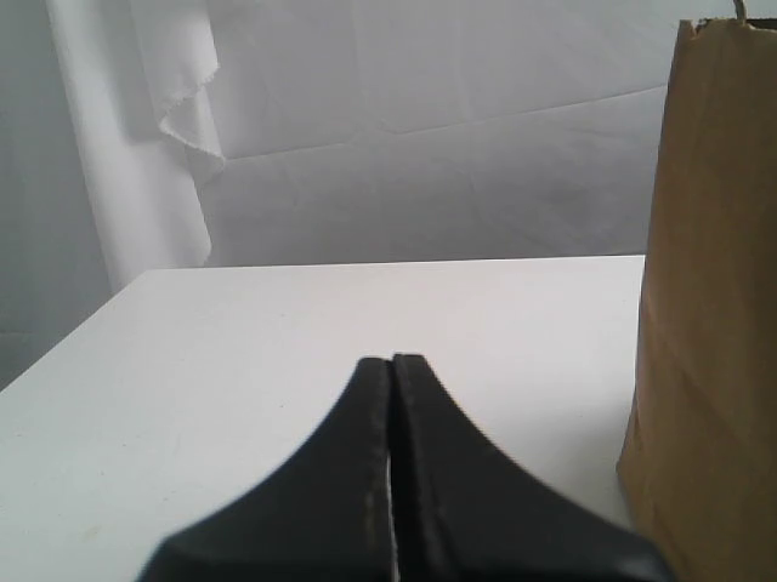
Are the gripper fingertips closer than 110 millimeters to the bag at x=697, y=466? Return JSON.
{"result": false}

